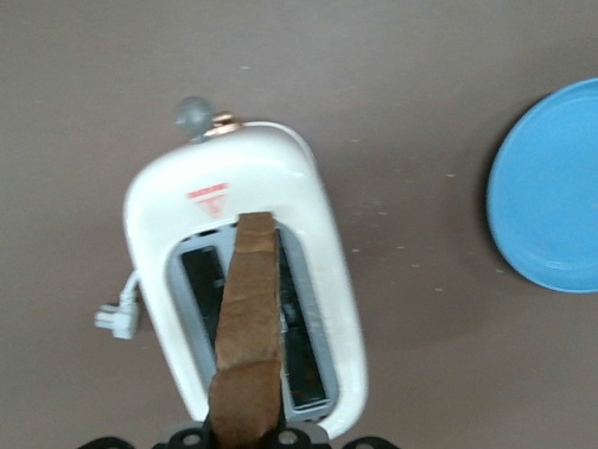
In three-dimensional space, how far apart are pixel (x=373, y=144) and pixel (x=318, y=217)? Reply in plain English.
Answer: Looks like 0.171 metres.
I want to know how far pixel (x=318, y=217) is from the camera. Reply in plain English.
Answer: Around 0.284 metres.
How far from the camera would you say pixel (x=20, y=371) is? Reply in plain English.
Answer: Somewhere near 0.465 metres.
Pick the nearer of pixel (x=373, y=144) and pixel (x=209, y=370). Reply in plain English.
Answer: Pixel (x=209, y=370) is closer to the camera.
